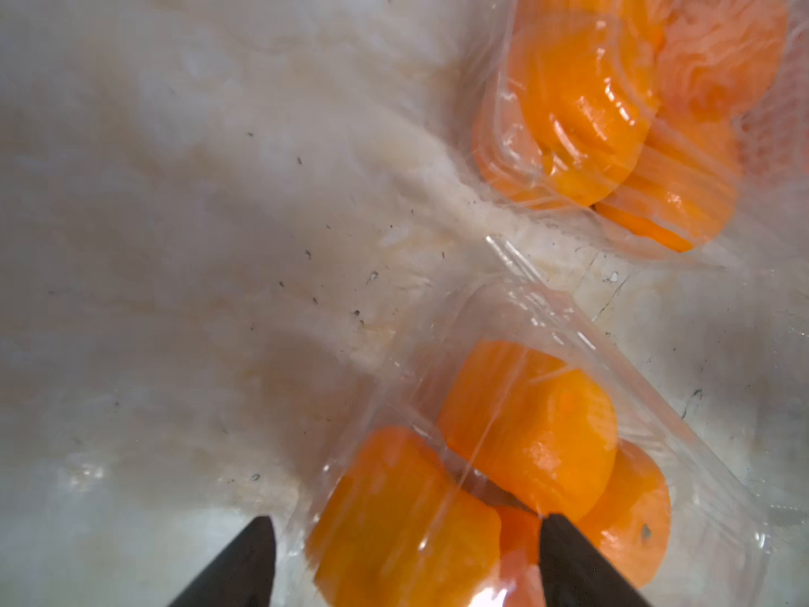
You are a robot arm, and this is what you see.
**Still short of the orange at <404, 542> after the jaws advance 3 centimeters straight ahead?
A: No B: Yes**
A: No

